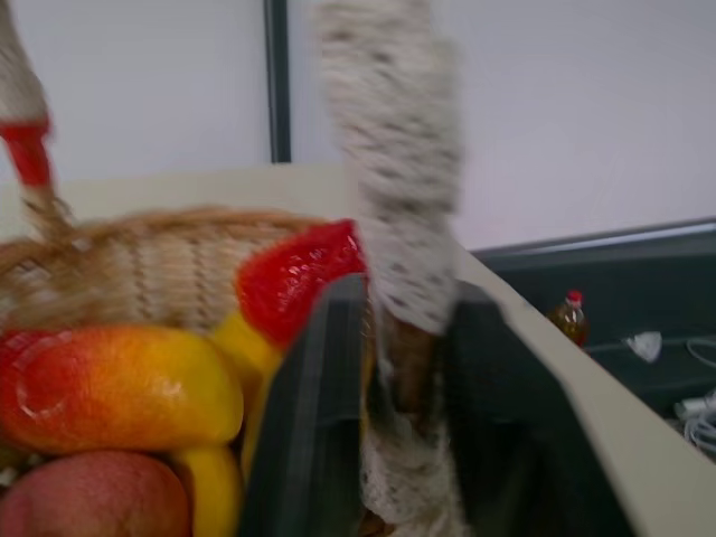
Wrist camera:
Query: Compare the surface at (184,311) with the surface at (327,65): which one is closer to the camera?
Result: the surface at (327,65)
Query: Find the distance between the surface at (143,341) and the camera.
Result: 171 millimetres
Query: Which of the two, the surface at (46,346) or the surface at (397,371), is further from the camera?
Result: the surface at (46,346)
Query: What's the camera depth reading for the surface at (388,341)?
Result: 70 millimetres
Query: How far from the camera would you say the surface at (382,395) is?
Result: 76 millimetres
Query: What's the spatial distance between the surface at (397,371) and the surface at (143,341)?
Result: 133 millimetres
